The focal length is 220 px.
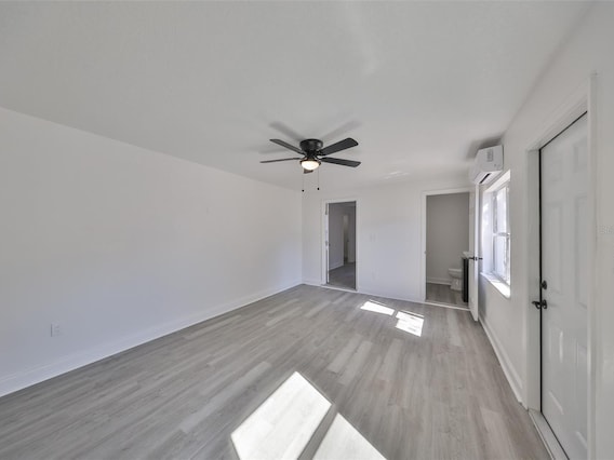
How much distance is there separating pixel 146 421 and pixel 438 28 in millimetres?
3126

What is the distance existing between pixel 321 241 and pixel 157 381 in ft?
13.7

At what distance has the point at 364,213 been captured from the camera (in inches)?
201

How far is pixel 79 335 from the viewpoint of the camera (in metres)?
2.16

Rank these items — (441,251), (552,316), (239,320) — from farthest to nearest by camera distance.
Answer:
1. (441,251)
2. (239,320)
3. (552,316)

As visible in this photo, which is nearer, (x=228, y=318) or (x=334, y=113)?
(x=334, y=113)

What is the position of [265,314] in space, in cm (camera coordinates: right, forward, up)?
(-73, 369, -143)

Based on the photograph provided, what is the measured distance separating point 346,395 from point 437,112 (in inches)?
102

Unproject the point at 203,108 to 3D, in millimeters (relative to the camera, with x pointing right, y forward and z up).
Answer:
(-895, 1830, 1040)

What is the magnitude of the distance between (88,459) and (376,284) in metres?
4.63

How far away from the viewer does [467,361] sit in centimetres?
250

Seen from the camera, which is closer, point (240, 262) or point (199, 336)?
point (199, 336)

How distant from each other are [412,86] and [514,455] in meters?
2.49

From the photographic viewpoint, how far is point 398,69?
145cm

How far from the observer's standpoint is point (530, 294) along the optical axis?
1.81 m

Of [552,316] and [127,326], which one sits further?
[127,326]

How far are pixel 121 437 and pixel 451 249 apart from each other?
268 inches

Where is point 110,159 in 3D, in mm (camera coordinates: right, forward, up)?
(-2285, 2402, 821)

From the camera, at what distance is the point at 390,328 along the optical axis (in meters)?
3.26

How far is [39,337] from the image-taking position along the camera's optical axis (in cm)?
193

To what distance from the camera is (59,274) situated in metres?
2.06

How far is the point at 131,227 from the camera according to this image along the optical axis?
8.51ft

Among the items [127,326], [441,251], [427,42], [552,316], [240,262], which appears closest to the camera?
[427,42]
